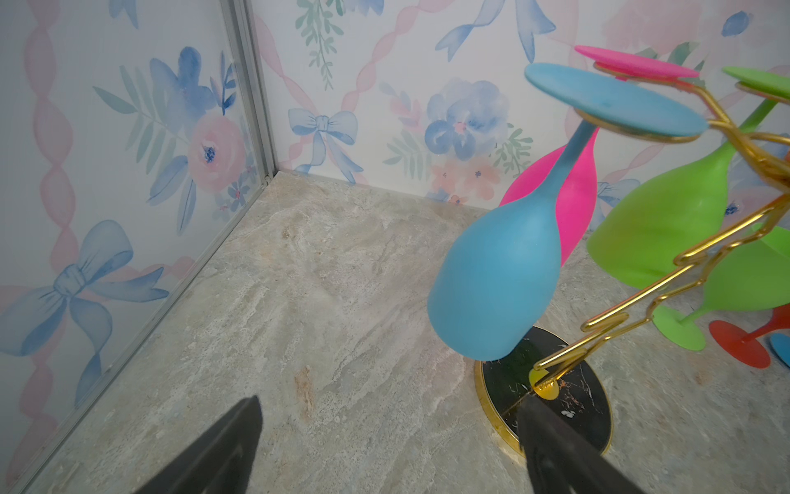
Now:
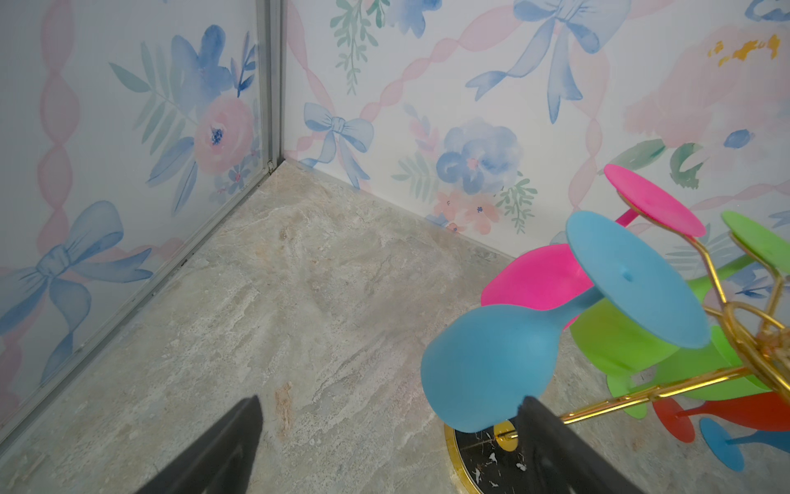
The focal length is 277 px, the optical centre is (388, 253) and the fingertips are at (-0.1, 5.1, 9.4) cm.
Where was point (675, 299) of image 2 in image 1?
[667, 112]
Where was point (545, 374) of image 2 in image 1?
[550, 260]
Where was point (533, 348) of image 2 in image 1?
[529, 233]
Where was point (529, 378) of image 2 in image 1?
[533, 266]
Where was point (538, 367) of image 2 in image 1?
[537, 252]
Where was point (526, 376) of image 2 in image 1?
[527, 266]
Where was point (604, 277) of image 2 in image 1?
[582, 104]
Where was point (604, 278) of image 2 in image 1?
[583, 105]
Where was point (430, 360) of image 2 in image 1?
[434, 293]
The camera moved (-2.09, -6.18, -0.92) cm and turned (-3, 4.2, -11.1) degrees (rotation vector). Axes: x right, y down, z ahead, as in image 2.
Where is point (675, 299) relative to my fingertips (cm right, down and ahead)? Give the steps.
Same point in image 1: (667, 112)
Lens distortion: small
Without the rotation = (667, 112) rotated by (3, -4.2, 11.1) degrees = (656, 157)
Disparity in y = 157 - 299 = -142 px
Pixels from centre = 157 - 253 = -96 px
Depth = (focal length * move down - pixels from centre * move ahead) / disparity = (277 * (-6.18) - (-96) * (-0.92)) / (-142) = (-1711.86 - 88.32) / (-142) = -1800.18 / (-142) = 12.7 cm
Right of the camera = (x - centre x) * depth / focal length = (675 - 388) * 12.7 / 277 = 13.2 cm
Down from the camera = (y - centre y) * depth / focal length = (299 - 253) * 12.7 / 277 = 2.1 cm
From the fingertips = (right, down, depth) - fingertips = (13.2, 2.1, 12.7) - (-0.1, 5.1, 9.4) = (13.3, -3.0, 3.3) cm
Between the fingers? no
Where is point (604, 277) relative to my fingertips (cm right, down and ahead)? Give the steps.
Same point in image 1: (582, 104)
Lens distortion: small
Without the rotation = (582, 104) rotated by (3, -4.2, 11.1) degrees = (583, 131)
Disparity in y = 131 - 277 = -146 px
Pixels from centre = 131 - 253 = -122 px
Depth = (focal length * move down - pixels from centre * move ahead) / disparity = (277 * (-6.18) - (-122) * (-0.92)) / (-146) = (-1711.86 - 112.24) / (-146) = -1824.1 / (-146) = 12.5 cm
Right of the camera = (x - centre x) * depth / focal length = (604 - 388) * 12.5 / 277 = 9.7 cm
Down from the camera = (y - centre y) * depth / focal length = (277 - 253) * 12.5 / 277 = 1.1 cm
From the fingertips = (right, down, depth) - fingertips = (9.7, 1.1, 12.5) - (-0.1, 5.1, 9.4) = (9.8, -4.0, 3.1) cm
Between the fingers? no
